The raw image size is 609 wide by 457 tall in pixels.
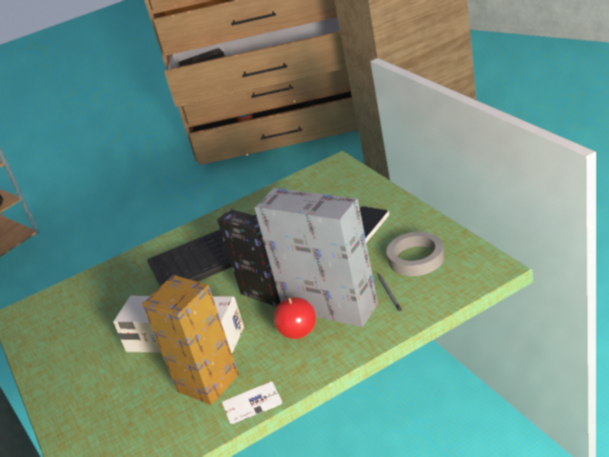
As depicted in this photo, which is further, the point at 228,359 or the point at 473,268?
the point at 473,268

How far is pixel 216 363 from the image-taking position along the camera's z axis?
4.181 feet

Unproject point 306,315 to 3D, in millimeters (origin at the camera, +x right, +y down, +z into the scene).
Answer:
(4, 145, 1340)

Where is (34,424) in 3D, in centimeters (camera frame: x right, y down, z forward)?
(-44.6, 32.3, 133.0)

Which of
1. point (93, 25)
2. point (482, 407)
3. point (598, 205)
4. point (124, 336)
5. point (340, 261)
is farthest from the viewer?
point (93, 25)

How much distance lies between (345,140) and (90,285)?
5.883ft

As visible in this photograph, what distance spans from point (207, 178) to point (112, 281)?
1.624 metres

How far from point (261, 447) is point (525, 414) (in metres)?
0.651

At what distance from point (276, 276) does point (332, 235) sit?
0.175 m

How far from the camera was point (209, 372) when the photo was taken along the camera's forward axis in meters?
1.265

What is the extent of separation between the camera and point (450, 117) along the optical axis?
164.6 cm

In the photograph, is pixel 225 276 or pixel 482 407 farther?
pixel 482 407

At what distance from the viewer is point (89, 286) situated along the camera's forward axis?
1.633 m

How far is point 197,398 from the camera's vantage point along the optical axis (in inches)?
51.05

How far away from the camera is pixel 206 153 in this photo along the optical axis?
327.7cm

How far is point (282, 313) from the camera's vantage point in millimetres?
1342

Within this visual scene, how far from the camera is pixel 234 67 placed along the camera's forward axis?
2.967m
